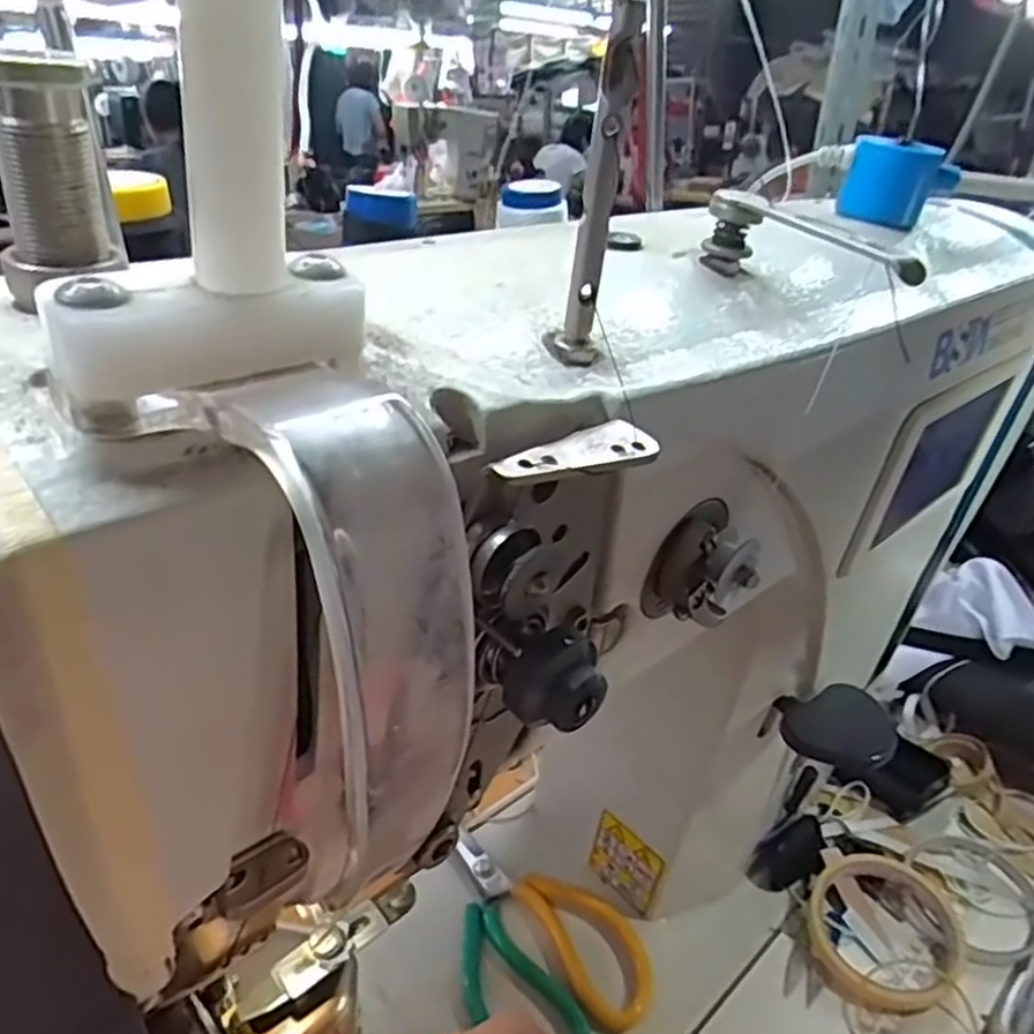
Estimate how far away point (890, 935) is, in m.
0.487
